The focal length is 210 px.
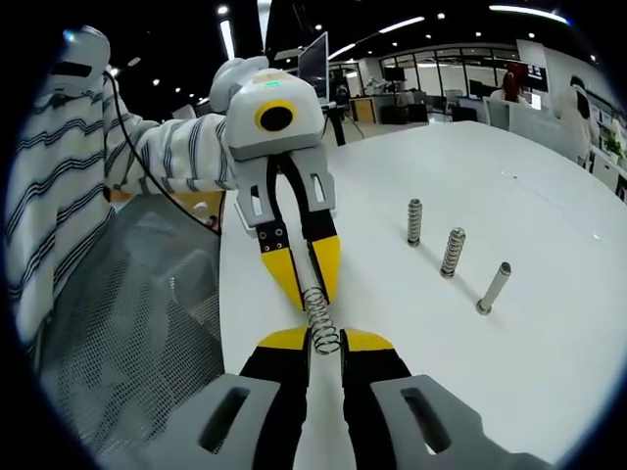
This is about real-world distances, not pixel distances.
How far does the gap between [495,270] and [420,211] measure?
11.3 centimetres

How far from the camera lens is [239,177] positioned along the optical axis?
0.156 m

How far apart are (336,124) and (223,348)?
81.0 cm

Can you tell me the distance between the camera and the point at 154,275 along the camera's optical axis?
21.0 centimetres

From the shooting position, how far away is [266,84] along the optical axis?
104mm

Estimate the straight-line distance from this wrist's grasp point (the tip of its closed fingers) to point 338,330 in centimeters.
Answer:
5.6

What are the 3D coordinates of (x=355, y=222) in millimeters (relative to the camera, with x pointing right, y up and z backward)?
(49, 24, -295)

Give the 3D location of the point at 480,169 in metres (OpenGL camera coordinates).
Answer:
(0.352, 0.153, -0.341)

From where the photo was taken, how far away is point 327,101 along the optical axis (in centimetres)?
51.2

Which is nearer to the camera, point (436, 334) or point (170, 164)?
point (436, 334)

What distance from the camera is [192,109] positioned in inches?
154.88

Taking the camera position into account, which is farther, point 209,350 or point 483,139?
point 483,139

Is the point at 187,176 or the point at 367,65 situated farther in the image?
the point at 367,65

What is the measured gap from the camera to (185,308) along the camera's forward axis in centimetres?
21.9

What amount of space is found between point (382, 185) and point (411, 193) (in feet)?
0.200

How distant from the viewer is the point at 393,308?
179 mm

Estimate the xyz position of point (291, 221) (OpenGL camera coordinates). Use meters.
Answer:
(-0.049, 0.028, -0.337)

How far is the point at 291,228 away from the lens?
321 millimetres

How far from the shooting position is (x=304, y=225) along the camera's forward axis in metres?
0.158

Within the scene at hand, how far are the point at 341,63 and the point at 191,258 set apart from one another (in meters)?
6.406

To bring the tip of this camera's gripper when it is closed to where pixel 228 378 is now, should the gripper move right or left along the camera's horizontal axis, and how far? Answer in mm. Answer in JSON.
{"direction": "left", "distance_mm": 35}

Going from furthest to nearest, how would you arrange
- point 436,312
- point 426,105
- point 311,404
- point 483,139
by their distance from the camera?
point 426,105
point 483,139
point 436,312
point 311,404

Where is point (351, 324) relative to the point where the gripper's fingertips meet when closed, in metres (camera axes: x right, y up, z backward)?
(0.023, -0.016, -0.052)

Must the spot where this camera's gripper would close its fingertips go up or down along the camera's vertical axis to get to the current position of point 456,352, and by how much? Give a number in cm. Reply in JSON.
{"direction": "down", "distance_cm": 3.2}

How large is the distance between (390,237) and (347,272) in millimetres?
76

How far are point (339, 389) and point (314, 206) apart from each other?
0.483ft

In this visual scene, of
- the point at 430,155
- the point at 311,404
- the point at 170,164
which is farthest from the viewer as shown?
the point at 430,155
